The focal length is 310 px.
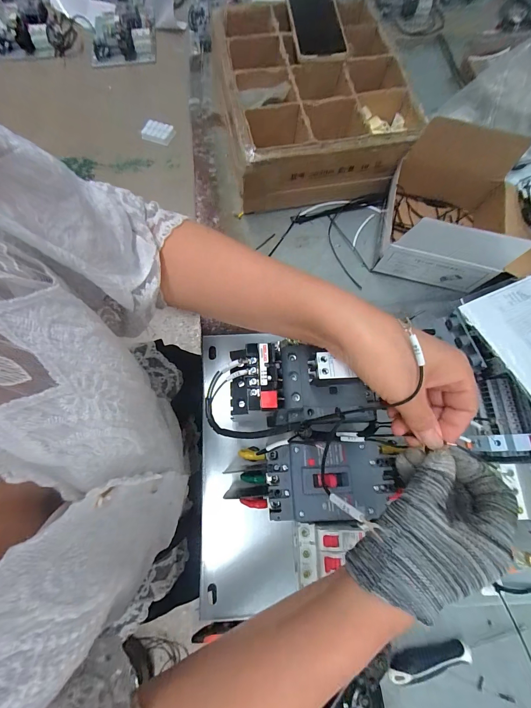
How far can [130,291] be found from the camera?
0.23m

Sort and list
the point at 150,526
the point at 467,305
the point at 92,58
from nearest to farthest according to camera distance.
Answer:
the point at 150,526 → the point at 467,305 → the point at 92,58

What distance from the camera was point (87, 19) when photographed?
1416 mm

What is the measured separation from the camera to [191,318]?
44.87 inches

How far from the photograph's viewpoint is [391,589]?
199mm

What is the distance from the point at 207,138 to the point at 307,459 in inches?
21.83

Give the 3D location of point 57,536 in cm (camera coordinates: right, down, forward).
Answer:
(-11.5, 9.9, 17.1)

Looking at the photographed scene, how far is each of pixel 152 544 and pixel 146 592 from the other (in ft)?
0.31

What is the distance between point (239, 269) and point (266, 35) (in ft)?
1.62

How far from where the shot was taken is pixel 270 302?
25.3 cm

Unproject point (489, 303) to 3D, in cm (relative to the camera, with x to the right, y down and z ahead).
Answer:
(26.1, -6.0, 36.2)

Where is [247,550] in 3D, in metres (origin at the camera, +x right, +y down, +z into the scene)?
(-0.027, 0.286, 0.463)

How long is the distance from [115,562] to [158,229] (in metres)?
0.26

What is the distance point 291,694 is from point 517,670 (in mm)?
324

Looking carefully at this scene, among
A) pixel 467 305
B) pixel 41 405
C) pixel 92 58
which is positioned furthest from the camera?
pixel 92 58

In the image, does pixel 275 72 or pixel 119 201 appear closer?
pixel 119 201

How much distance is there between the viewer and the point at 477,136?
1.342ft

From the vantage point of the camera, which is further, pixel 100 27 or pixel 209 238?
pixel 100 27

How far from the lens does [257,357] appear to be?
0.964 ft

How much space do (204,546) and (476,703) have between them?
1.133 ft

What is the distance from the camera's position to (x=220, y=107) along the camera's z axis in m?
0.54

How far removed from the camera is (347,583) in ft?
0.71
